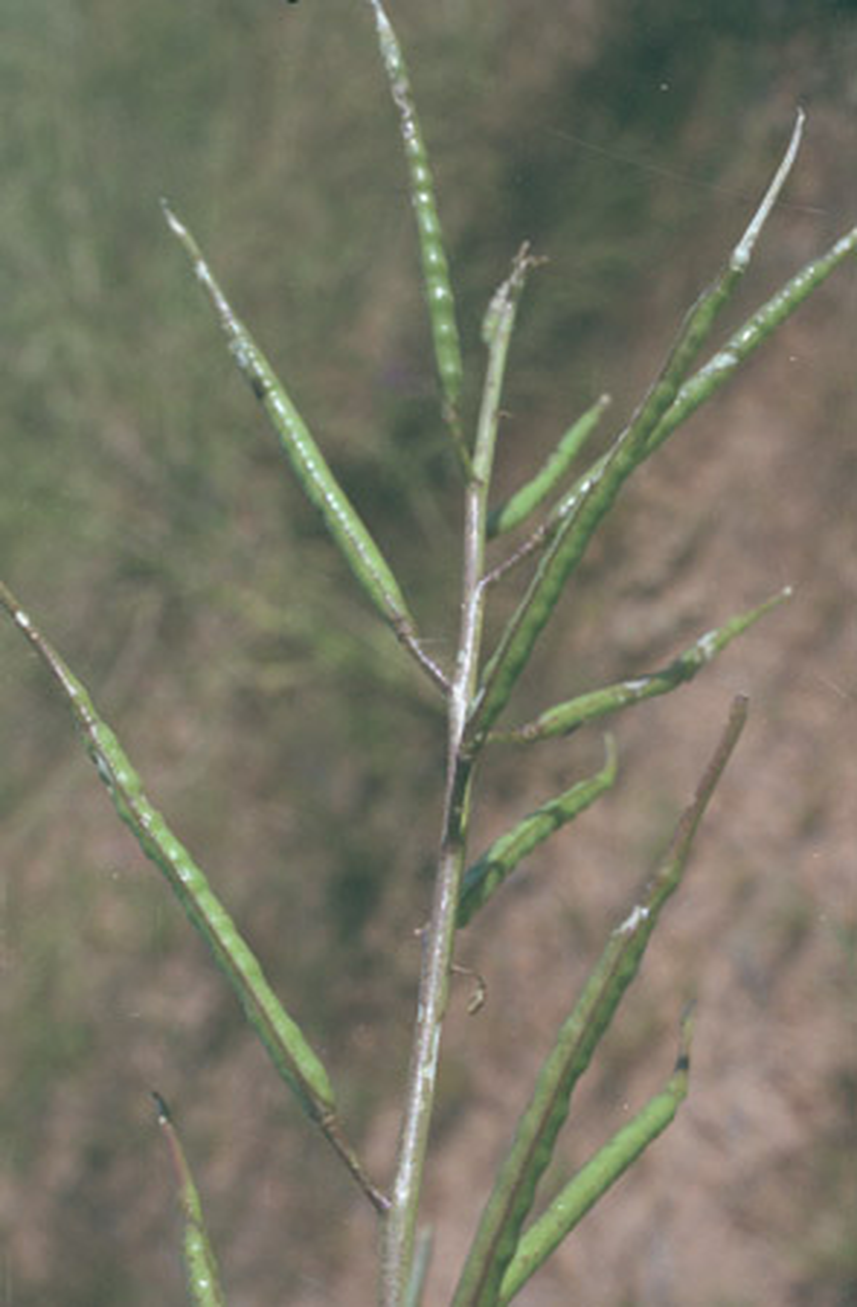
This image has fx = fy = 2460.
The camera is separated from the slender branch at (451, 823) by 20.0 centimetres.
The distance separating the slender branch at (451, 823) and the curved seed pod at (643, 445) is roughly 3.4 centimetres.
As far as I can tell, the curved seed pod at (643, 445) is 19.2 centimetres from the camera.
